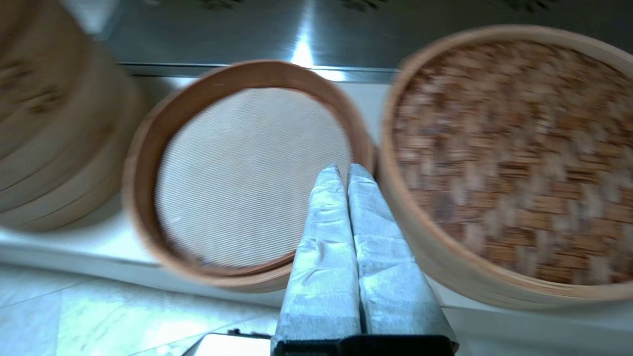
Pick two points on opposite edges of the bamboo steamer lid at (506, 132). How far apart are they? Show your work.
Real size ≈ 28.1 cm
Edges: (506, 25), (506, 308)
Apparent size = 308 − 25 = 283 px
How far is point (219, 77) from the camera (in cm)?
41.3
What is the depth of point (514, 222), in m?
0.25
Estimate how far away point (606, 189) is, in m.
0.25
